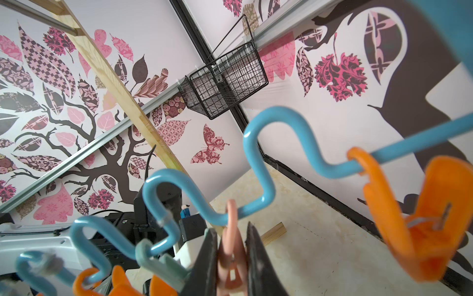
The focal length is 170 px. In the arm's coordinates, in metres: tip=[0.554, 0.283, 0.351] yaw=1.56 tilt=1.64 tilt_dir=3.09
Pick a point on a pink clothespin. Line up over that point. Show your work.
Pink clothespin: at (231, 256)
Going straight down, the gripper lands: below the picture
Gap right in the picture ~ 0.006 m
Gap up in the picture ~ -0.021 m, after correcting for the viewing angle (in raw pixels, the point is above the landing spot)
Picture right, in the arm's axes = (cos(yaw), sin(yaw)) = (cos(1.56), sin(1.56)) = (0.011, 1.000)
Picture up, in the arm's axes = (-sin(yaw), cos(yaw)) = (-1.000, 0.011)
Move = gap right * picture right + gap up * picture up = 0.006 * (0.011, 1.000) + (-0.021) * (-1.000, 0.011) = (0.021, 0.006) m
Target = tip + move = (0.554, 0.283) + (0.021, 0.006) = (0.575, 0.289) m
Distance to move = sqrt(0.021**2 + 0.006**2) = 0.022 m
Lined up already (within 0.02 m)? 0.022 >= 0.02, so no
